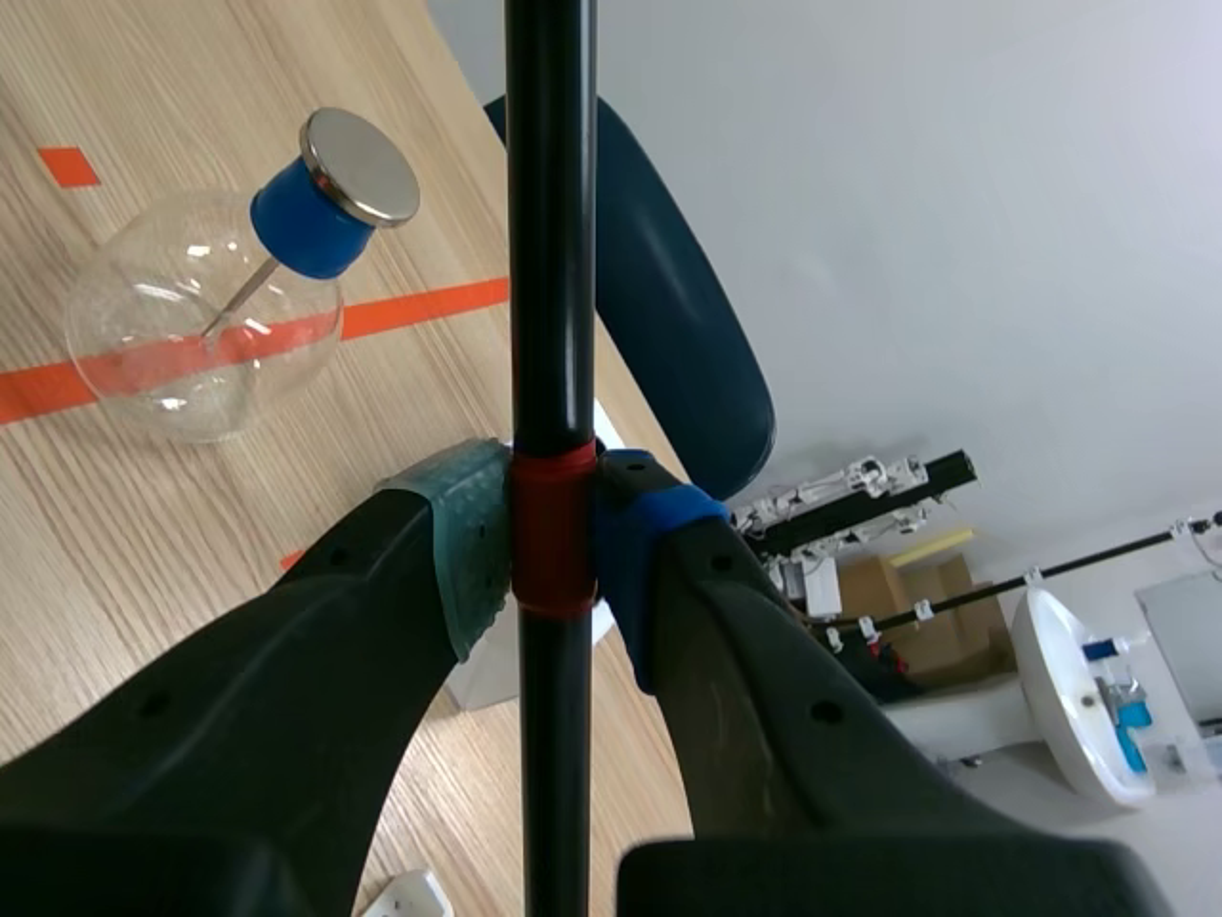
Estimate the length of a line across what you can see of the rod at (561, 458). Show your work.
Actual span ≈ 1.3 cm
Endpoints: (512, 458), (594, 458)
Apparent span = 594 − 512 = 82 px
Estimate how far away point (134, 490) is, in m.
0.310
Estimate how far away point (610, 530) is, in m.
0.112
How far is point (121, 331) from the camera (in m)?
0.278
